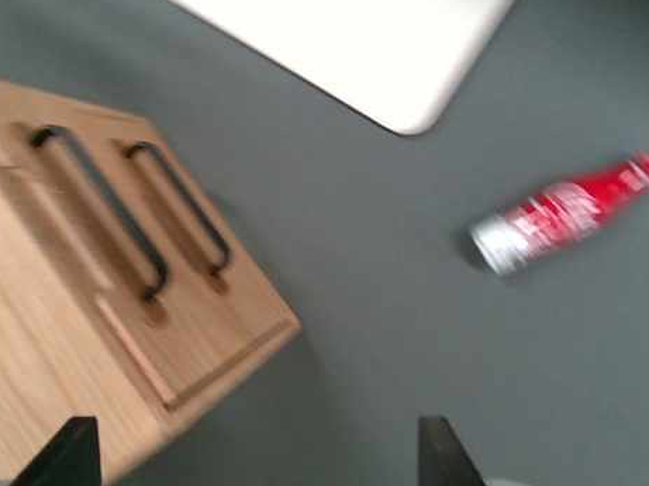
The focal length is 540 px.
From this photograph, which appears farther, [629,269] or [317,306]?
[317,306]

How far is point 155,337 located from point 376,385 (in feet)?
1.159

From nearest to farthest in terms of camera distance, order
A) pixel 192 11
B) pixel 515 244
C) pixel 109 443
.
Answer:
pixel 109 443 < pixel 515 244 < pixel 192 11

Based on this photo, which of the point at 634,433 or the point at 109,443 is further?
the point at 634,433

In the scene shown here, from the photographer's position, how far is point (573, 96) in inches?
23.20

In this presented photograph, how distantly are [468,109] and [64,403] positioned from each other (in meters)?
0.495

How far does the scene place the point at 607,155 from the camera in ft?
1.932

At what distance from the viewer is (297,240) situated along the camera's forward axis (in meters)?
0.672

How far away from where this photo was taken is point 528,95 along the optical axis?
1.963 ft

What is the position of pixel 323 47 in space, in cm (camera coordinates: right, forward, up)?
(-0.2, 63.6, 23.0)

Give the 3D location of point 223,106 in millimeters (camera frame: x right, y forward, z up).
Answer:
(-128, 672, 171)

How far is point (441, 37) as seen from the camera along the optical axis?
60.8 cm

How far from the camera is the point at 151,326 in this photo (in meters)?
0.393

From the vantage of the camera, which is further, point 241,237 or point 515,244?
point 241,237

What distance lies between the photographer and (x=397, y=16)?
61.5cm

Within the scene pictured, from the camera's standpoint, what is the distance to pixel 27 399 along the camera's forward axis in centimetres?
36.0

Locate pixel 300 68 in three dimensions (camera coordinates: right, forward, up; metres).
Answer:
(-0.029, 0.644, 0.208)

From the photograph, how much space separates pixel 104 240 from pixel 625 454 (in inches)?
23.32

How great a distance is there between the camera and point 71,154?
0.440 m

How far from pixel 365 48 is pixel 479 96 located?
13.9cm

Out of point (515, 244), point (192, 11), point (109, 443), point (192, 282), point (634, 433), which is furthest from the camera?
point (192, 11)

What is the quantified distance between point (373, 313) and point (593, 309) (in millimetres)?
239

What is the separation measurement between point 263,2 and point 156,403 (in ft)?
1.615
